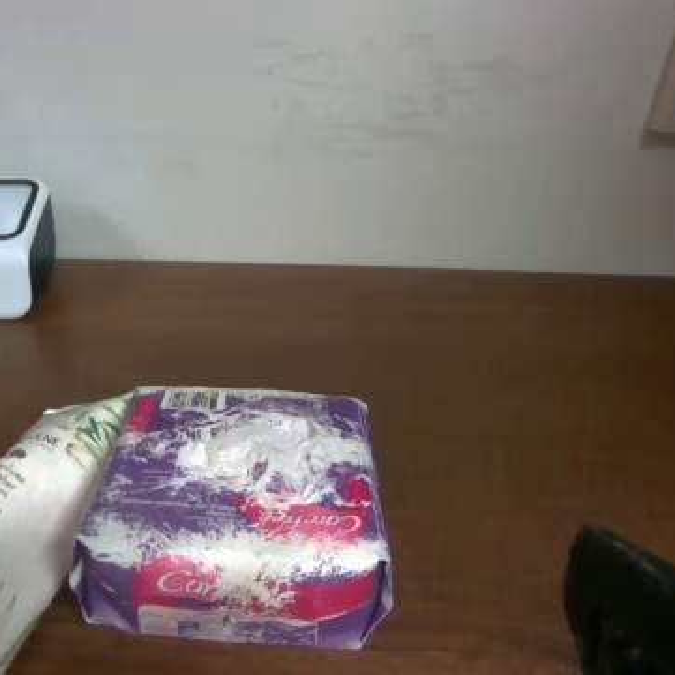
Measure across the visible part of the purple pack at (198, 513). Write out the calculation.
Physical size ≈ 12.1 cm
Opposite edges: (92, 508), (382, 523)
Apparent size = √((382 - 92)² + (523 - 508)²) = 290 px
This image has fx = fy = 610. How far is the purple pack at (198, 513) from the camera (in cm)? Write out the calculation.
Distance = focal length × physical size / apparent size = 610 × 12.1 / 290 = 25.5 cm
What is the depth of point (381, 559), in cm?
23.9
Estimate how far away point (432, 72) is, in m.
0.53
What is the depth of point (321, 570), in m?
0.24
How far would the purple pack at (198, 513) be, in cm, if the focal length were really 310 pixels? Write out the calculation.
Distance = focal length × physical size / apparent size = 310 × 12.1 / 290 = 12.9 cm
